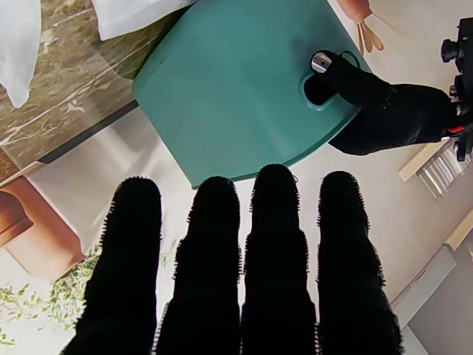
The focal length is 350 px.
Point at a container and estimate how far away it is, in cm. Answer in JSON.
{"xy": [237, 75], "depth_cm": 28.9}
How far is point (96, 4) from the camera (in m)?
0.188
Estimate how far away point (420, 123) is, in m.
0.287
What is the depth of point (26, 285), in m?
0.524
